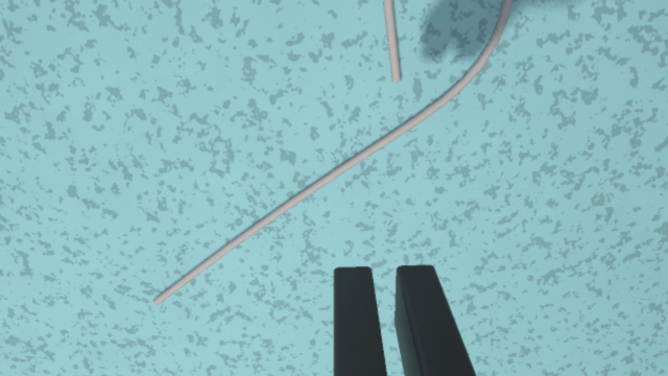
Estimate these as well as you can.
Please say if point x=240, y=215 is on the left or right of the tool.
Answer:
left
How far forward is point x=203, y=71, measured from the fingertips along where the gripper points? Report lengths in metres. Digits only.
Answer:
0.136
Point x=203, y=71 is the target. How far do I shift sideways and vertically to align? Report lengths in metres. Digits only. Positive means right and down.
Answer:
[-0.077, -0.035]
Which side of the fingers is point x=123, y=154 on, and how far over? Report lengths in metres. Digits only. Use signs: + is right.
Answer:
-0.125
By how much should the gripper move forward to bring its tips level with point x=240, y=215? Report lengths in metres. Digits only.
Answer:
0.136
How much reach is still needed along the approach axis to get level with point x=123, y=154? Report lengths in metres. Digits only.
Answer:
0.137
